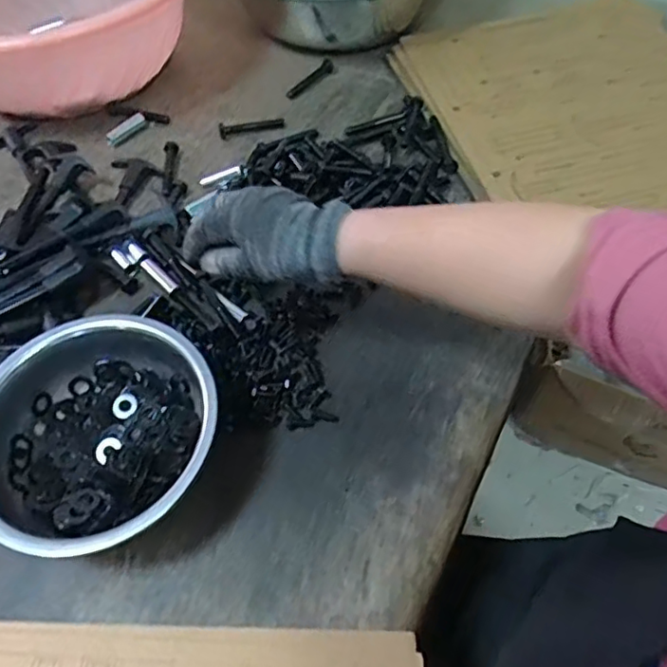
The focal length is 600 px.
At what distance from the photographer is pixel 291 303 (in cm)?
54.3

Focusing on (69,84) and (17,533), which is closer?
(17,533)

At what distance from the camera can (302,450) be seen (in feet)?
1.541

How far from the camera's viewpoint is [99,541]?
1.254ft

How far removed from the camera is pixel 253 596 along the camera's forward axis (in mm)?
411

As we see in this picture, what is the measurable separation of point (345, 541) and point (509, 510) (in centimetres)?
87.9

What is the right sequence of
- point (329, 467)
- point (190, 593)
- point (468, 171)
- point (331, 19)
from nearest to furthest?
point (190, 593) → point (329, 467) → point (468, 171) → point (331, 19)

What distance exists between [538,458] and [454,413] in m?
0.862

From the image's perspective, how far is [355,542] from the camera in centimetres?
43.0

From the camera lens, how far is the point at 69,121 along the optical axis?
73.2 centimetres

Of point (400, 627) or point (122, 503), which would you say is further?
point (122, 503)

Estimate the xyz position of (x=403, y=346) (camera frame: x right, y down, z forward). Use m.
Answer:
(0.062, 0.012, 0.527)

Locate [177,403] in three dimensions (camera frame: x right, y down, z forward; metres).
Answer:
(-0.124, 0.056, 0.480)

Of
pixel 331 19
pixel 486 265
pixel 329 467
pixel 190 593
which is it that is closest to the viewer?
pixel 486 265

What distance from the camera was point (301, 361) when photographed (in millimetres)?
513

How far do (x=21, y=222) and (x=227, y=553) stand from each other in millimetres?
394

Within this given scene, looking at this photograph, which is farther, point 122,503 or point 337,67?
point 337,67

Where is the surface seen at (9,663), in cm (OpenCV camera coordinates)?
(-20.9, 21.3, 38.6)

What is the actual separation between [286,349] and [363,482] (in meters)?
0.134

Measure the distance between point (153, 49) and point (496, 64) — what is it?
16.49 inches

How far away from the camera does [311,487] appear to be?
1.491 feet

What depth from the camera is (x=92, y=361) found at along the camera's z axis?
495mm

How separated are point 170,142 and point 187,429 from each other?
373 millimetres
